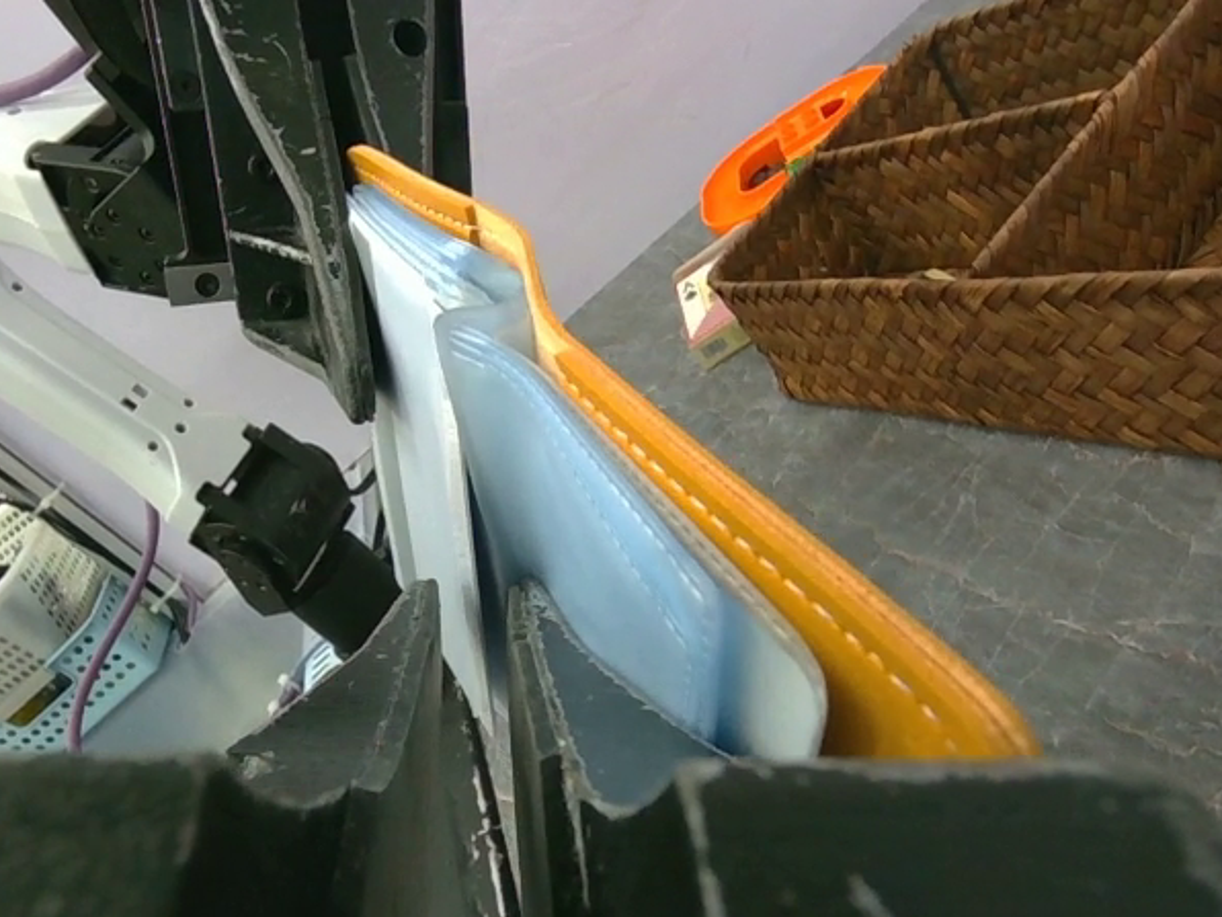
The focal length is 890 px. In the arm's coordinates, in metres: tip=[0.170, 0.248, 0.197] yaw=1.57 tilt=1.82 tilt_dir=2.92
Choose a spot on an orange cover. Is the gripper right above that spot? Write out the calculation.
Orange cover: pixel (917, 708)
Going straight down, the gripper lands: below the picture
Error right in the picture: about 0.053 m
Error up in the picture: about -0.058 m (measured parallel to the ground, though from here the point appears above the landing spot)
Picture right, in the arm's axes = (cos(yaw), sin(yaw)) = (cos(1.57), sin(1.57)) = (0.001, 1.000)
Picture up, in the arm's axes = (-sin(yaw), cos(yaw)) = (-1.000, 0.001)
Move = error right * picture right + error up * picture up = 0.053 * (0.001, 1.000) + (-0.058) * (-1.000, 0.001) = (0.058, 0.053) m
Target = tip + move = (0.170, 0.248) + (0.058, 0.053) = (0.228, 0.301) m
Distance to move = sqrt(0.058^2 + 0.053^2) = 0.079 m
Lined up (within 0.02 m)? 0.079 >= 0.02, so no
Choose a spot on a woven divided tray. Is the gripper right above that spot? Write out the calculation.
Woven divided tray: pixel (1122, 308)
Going straight down, the gripper lands: below the picture
Error right in the picture: about 0.150 m
Error up in the picture: about 0.129 m
Picture right, in the arm's axes = (cos(yaw), sin(yaw)) = (cos(1.57), sin(1.57)) = (0.001, 1.000)
Picture up, in the arm's axes = (-sin(yaw), cos(yaw)) = (-1.000, 0.001)
Move = error right * picture right + error up * picture up = 0.150 * (0.001, 1.000) + 0.129 * (-1.000, 0.001) = (-0.129, 0.150) m
Target = tip + move = (0.170, 0.248) + (-0.129, 0.150) = (0.041, 0.398) m
Distance to move = sqrt((-0.129)^2 + 0.150^2) = 0.198 m
Lined up (within 0.02 m)? 0.198 >= 0.02, so no
